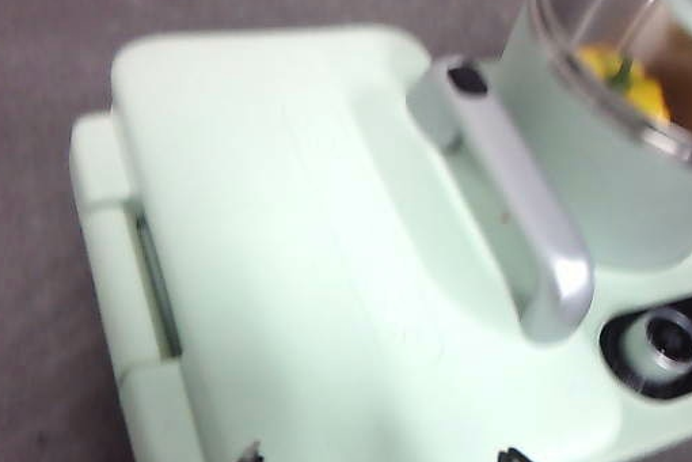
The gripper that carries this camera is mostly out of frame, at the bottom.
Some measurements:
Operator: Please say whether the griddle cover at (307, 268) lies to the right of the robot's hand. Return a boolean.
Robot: False
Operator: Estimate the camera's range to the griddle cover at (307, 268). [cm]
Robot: 25.3
